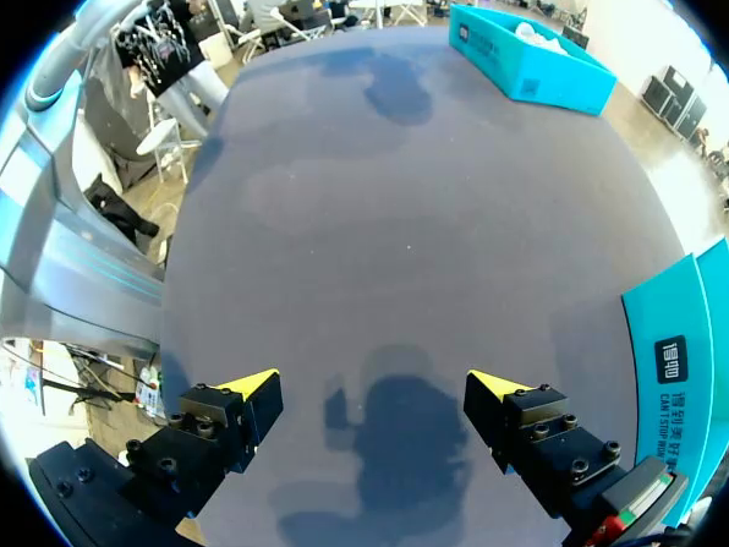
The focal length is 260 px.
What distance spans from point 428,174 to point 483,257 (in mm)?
131

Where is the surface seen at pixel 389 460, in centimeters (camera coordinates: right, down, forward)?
(2.3, 18.1, 20.1)

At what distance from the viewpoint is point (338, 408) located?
227 mm

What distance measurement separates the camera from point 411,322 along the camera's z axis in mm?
248

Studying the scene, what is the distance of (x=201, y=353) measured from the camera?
0.867ft

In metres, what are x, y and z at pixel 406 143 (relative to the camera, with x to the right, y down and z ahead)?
(0.059, -0.188, 0.336)

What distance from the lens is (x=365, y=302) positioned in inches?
10.29

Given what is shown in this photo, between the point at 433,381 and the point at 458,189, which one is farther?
the point at 458,189

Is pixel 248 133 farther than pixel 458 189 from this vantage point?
Yes

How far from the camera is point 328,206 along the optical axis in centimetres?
31.1

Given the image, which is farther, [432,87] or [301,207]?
[432,87]

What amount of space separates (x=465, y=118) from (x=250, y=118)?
0.420 metres

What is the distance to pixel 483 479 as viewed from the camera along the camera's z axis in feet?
0.582

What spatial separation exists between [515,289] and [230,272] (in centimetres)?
33.9

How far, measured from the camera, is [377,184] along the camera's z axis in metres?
0.314

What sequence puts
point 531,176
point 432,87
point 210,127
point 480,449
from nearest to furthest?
point 480,449 → point 531,176 → point 432,87 → point 210,127

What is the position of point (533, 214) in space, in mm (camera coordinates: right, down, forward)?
(215, -77, 272)

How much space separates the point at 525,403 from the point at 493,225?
0.834 ft

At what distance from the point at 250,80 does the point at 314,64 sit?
0.201 meters

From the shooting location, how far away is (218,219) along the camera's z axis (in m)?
0.334

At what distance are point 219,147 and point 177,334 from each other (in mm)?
359

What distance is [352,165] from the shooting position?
33.1cm

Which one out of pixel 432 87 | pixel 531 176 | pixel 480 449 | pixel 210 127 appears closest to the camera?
pixel 480 449
